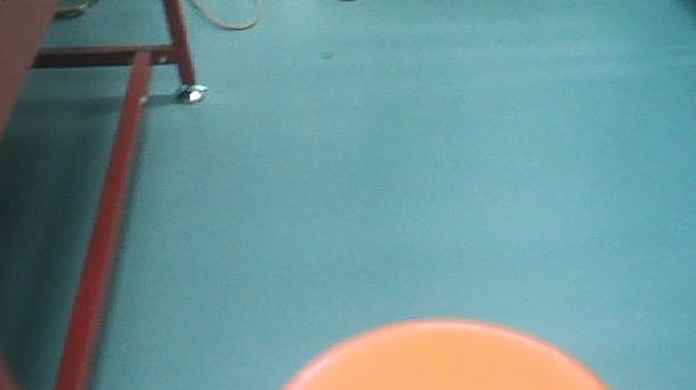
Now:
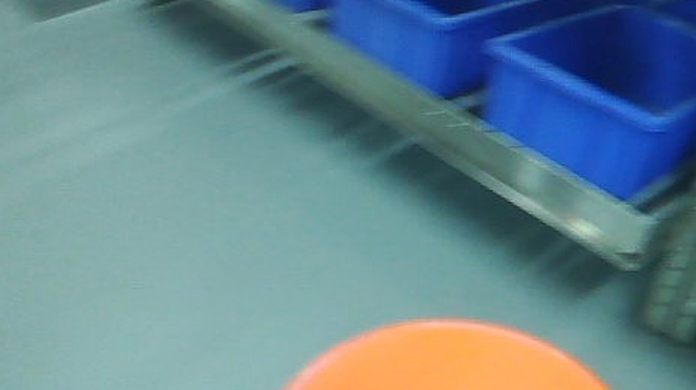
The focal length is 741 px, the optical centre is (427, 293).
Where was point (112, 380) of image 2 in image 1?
[286, 268]
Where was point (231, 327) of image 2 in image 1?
[391, 244]
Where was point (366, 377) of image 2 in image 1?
moved
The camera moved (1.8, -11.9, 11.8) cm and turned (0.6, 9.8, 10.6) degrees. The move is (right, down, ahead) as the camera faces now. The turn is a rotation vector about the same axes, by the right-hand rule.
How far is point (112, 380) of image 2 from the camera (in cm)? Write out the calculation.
Same point in image 1: (286, 268)
Lens distortion: small
Without the rotation = (286, 268) rotated by (-0.6, -9.8, -10.6) degrees = (148, 314)
Parallax in y = 314 - 380 = -66 px
Pixels from centre = 314 - 293 = 21 px
Depth = (focal length × move down - pixels from centre × move ahead) / parallax = (741 × (-11.9) - 21 × 11.8) / (-66) = (-8817.9 - 247.8) / (-66) = -9065.7 / (-66) = 137.4 cm
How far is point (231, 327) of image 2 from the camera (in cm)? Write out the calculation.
Same point in image 1: (391, 244)
Lens distortion: small
Without the rotation = (391, 244) rotated by (-0.6, -9.8, -10.6) degrees = (254, 270)
Parallax in y = 270 - 327 = -57 px
Pixels from centre = 270 - 293 = -23 px
Depth = (focal length × move down - pixels from centre × move ahead) / parallax = (741 × (-11.9) - (-23) × 11.8) / (-57) = (-8817.9 - (-271.4)) / (-57) = -8546.5 / (-57) = 149.9 cm
